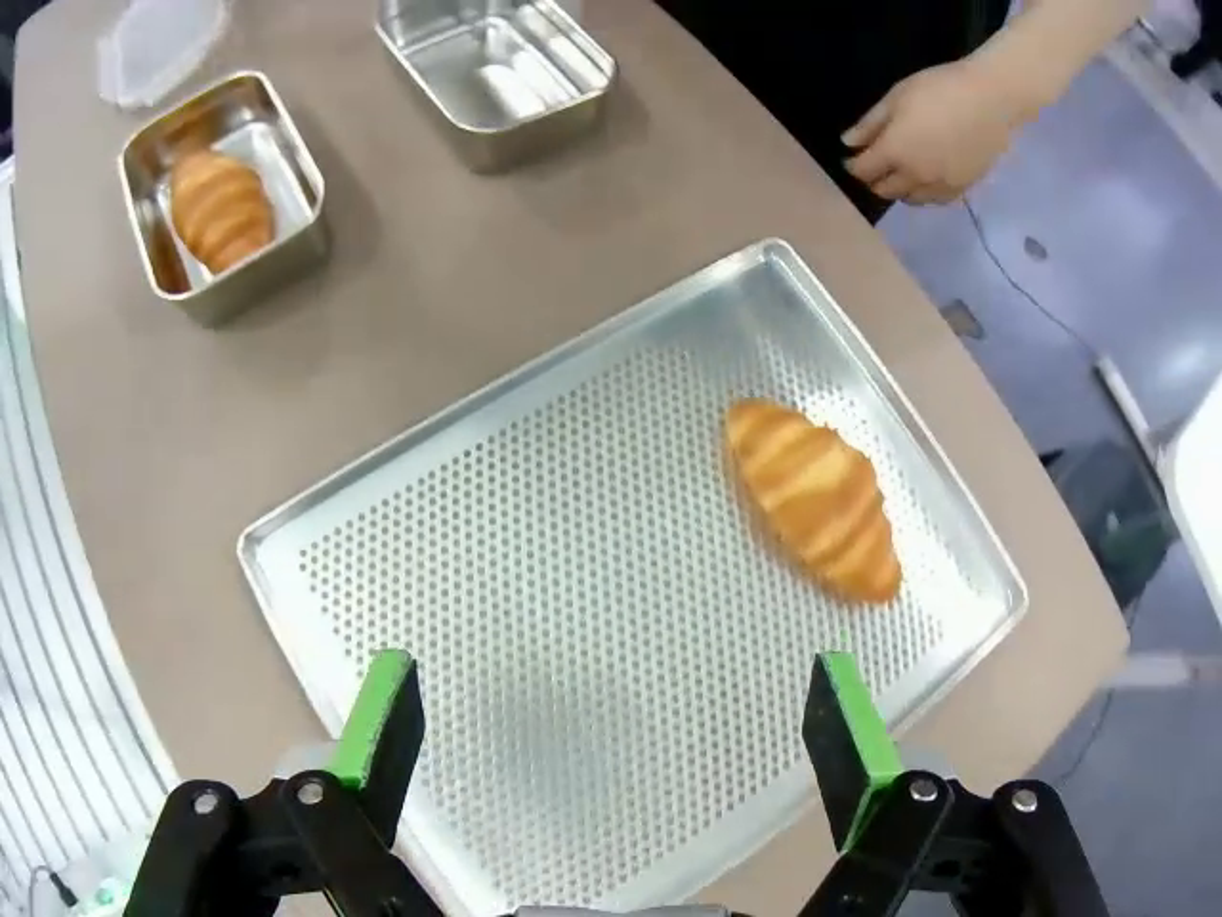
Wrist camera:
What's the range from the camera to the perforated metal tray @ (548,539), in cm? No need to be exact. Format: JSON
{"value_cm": 39}
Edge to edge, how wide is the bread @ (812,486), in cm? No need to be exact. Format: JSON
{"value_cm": 7}
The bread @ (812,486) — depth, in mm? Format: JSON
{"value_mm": 366}
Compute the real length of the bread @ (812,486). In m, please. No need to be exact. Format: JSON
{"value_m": 0.14}
